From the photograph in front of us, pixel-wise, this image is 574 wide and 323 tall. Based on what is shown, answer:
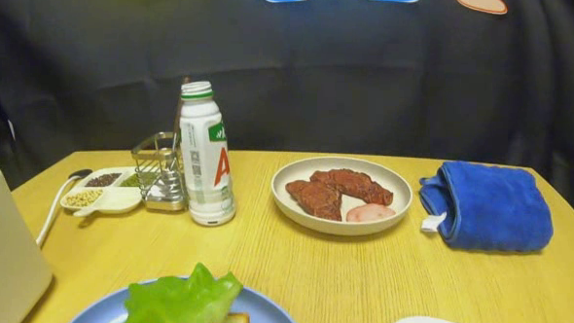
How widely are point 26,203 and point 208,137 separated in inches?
16.13

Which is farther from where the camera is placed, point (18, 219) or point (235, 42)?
point (235, 42)

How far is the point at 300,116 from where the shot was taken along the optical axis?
74.6 cm

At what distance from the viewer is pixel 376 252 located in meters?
0.37

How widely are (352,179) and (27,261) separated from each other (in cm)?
46.8

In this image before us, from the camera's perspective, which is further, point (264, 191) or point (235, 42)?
point (235, 42)

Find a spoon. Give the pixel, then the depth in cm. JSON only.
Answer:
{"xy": [55, 203], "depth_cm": 41.2}

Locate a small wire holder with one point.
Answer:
(158, 172)

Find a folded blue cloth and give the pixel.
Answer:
(487,206)

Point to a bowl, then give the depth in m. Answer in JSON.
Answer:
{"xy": [341, 194], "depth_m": 0.491}

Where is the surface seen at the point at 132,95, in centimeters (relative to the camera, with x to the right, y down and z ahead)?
(-37.3, -20.2, 72.4)

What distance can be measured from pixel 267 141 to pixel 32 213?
1.787 ft

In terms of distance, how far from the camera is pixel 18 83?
0.69 metres

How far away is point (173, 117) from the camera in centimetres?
74.5

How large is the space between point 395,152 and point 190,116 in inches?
21.95

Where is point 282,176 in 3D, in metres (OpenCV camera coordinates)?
(-0.007, 0.028, 0.521)

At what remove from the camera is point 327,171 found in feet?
1.81

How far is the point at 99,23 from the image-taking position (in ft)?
2.14

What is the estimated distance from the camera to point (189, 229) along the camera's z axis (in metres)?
0.41

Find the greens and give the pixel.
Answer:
[166,304]

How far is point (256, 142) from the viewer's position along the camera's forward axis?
30.30 inches

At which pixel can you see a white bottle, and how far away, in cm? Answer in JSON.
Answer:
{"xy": [205, 158], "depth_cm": 37.9}

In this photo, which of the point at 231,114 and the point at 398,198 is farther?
the point at 231,114
